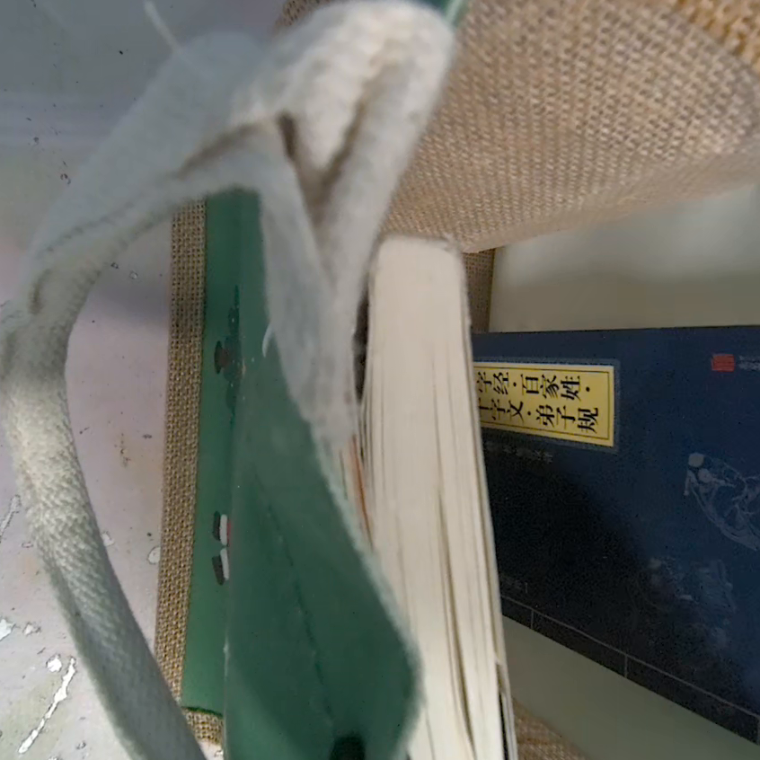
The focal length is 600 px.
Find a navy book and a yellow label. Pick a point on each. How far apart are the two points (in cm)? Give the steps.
Navy book: pixel (677, 450), depth ≈ 18.5 cm
Yellow label: pixel (534, 398), depth ≈ 22.2 cm
Offset across the image ≈ 3.7 cm
Depth offset = 22.2 − 18.5 = 3.7 cm
Distance = √(offset across the image² + depth offset²) = √(3.7² + 3.7²) = 5.2 cm
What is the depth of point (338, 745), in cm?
8.2
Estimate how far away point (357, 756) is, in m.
0.079
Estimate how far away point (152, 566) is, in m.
0.269
